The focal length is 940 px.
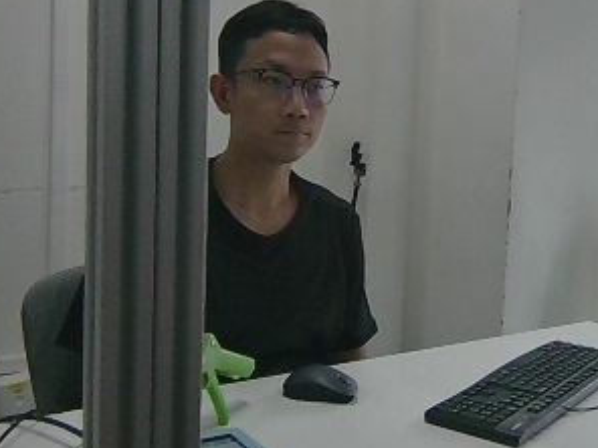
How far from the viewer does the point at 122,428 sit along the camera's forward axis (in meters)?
0.51

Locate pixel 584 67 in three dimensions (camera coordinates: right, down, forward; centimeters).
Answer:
(78.4, -42.9, 249.4)

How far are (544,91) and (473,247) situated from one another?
479mm

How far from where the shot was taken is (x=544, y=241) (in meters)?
2.52

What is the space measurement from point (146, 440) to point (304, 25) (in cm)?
93.6

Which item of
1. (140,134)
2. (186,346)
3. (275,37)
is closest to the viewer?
(140,134)

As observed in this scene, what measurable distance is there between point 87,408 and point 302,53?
899 mm

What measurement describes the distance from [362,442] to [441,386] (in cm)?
23.1

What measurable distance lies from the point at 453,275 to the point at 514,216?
1.009ft

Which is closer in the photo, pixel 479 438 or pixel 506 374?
pixel 479 438

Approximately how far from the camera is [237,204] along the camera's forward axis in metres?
1.43

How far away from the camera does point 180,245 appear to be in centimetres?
50.3

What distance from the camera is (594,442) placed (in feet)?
3.80

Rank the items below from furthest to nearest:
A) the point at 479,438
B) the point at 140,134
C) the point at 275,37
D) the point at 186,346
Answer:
the point at 275,37
the point at 479,438
the point at 186,346
the point at 140,134

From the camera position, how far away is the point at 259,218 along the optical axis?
56.98 inches

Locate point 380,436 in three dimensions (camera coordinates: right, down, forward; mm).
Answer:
(101, 259, 1169)

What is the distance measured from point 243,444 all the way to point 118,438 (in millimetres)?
602

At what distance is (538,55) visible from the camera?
94.62 inches

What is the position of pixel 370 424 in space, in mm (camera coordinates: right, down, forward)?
(92, 253, 1211)

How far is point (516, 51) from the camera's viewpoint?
7.840 ft

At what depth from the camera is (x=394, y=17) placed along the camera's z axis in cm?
273.6

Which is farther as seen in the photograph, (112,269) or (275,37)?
(275,37)
